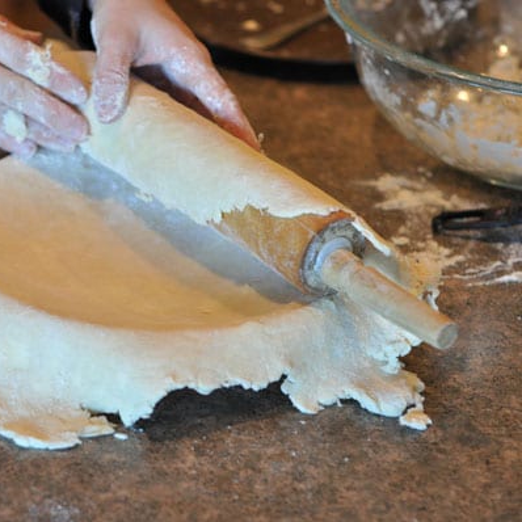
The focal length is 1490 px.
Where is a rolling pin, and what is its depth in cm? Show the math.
Location: (248, 201)
Edges: (63, 59), (453, 339)
Size in pixels = √((453 − 63)² + (339 − 59)²) = 480 px
Actual size ≈ 26.8 cm
Distance = focal length × actual size / size in pixels = 1490 × 26.8 / 480 = 83.2 cm
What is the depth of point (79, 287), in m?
0.846
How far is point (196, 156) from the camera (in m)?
0.861
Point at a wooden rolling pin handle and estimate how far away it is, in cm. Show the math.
Location: (386, 298)
Edges: (323, 260), (455, 340)
Size in pixels = √((455 − 323)² + (340 − 260)²) = 154 px
Actual size ≈ 7.9 cm
Distance = focal length × actual size / size in pixels = 1490 × 7.9 / 154 = 76.4 cm
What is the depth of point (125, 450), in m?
0.776
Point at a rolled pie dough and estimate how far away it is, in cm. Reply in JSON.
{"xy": [125, 286], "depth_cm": 85.4}
